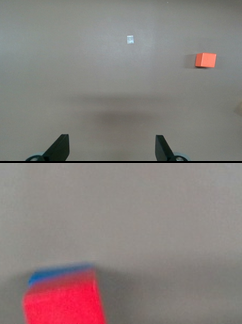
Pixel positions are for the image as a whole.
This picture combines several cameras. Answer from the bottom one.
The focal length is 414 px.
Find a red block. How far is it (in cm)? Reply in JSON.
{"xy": [66, 319], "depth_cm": 26.7}
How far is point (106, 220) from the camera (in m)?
0.36
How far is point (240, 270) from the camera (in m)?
0.37
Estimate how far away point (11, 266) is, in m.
0.36
